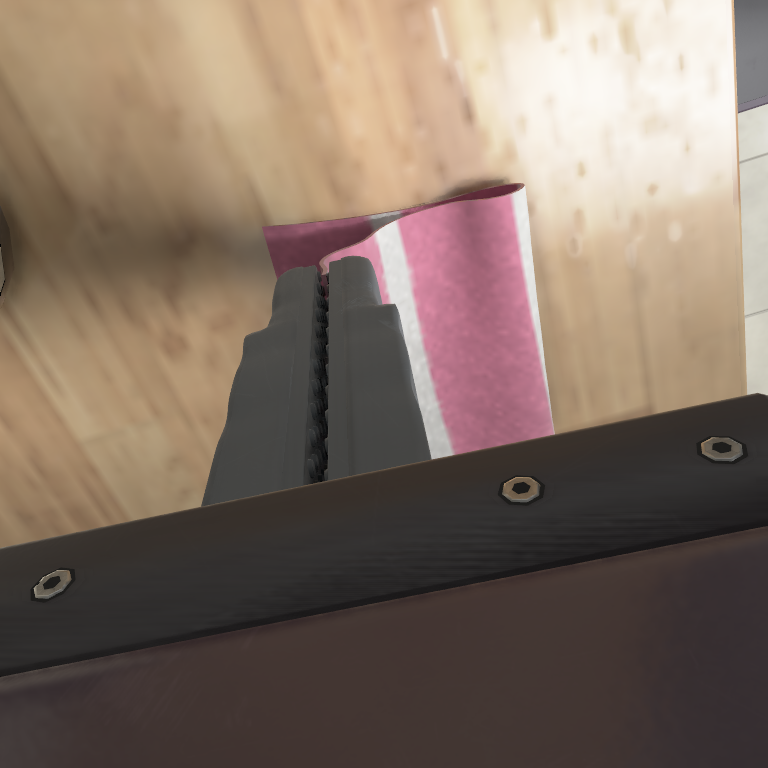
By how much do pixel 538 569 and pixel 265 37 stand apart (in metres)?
0.18

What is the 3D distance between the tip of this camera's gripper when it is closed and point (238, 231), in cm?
5.2

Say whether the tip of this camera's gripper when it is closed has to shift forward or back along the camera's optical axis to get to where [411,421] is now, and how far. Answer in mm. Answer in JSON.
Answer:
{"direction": "back", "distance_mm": 80}

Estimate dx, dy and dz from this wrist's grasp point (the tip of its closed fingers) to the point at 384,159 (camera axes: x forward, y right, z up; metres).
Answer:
(0.024, 0.014, 0.047)

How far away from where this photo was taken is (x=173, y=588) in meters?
0.07

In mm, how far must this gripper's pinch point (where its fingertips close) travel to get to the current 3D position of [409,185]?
54

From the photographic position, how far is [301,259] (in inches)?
8.63

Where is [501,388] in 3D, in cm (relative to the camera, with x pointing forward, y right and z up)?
(23.5, 4.1, -0.2)

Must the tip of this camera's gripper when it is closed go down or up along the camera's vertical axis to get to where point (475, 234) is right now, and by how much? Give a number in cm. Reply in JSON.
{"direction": "up", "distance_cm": 2.5}

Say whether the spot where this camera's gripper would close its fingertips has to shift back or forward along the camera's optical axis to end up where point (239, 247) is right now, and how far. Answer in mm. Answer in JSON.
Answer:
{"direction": "forward", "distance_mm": 34}

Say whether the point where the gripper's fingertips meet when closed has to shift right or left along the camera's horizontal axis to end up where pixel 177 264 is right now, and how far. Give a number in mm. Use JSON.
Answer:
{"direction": "left", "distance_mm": 53}

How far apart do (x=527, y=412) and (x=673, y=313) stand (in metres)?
0.06

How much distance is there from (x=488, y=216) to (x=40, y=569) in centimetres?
16.4

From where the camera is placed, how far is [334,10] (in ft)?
0.61

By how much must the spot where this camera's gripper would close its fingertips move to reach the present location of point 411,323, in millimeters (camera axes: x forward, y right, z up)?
(41, 23, -2)

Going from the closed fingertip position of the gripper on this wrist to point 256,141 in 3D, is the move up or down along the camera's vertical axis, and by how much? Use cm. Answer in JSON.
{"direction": "up", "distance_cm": 5.1}

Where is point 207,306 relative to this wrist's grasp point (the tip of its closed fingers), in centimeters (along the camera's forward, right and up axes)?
(4.3, -4.6, 0.4)

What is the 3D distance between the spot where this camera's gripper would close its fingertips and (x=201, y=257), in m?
0.06

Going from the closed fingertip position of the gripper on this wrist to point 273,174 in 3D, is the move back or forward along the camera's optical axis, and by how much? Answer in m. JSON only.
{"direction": "forward", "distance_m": 0.023}

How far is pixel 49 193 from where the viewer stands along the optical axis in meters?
0.20
